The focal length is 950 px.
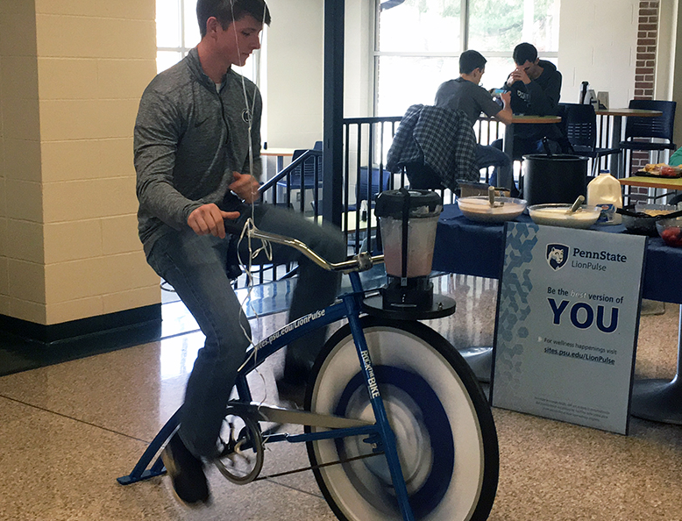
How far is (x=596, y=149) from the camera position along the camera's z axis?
886 cm

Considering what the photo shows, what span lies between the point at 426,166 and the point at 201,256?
3352mm

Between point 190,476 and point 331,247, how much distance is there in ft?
2.49

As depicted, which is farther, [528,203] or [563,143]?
[563,143]

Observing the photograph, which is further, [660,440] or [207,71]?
[660,440]

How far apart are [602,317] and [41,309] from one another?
102 inches

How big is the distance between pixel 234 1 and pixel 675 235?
73.3 inches

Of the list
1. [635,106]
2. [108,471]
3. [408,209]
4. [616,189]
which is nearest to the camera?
[408,209]

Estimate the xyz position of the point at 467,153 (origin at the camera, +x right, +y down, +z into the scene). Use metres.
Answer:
(0.76, -0.64, 5.68)

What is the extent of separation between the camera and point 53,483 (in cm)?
300

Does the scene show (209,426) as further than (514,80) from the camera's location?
No

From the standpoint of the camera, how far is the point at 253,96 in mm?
2665

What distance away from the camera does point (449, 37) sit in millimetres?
14015

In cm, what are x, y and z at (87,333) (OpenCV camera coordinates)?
(-125, 36, 467)

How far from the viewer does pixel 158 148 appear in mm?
2438

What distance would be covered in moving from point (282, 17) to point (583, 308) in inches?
442

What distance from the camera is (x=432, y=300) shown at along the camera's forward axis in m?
2.27

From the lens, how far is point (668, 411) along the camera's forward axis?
145 inches

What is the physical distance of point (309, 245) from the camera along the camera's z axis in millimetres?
2583

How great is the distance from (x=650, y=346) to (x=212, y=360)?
2798mm

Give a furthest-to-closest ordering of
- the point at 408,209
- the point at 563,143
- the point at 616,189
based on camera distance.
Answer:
the point at 563,143
the point at 616,189
the point at 408,209

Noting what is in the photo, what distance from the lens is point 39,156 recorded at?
14.4ft

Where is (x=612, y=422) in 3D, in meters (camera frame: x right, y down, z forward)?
(0.99, 0.59, 3.46)
